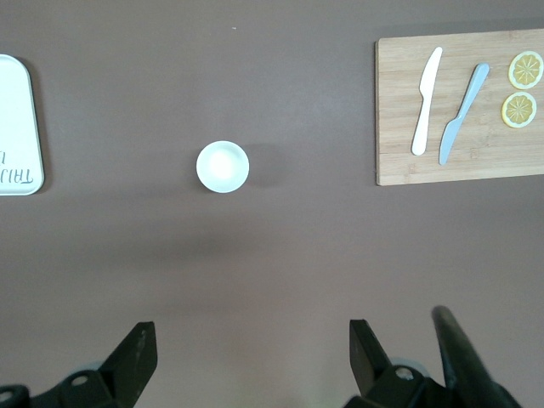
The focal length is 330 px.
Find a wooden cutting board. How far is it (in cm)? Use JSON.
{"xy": [490, 149], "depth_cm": 56.6}
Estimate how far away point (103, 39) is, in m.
0.52
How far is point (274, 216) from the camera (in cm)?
58.3
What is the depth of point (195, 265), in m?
0.59
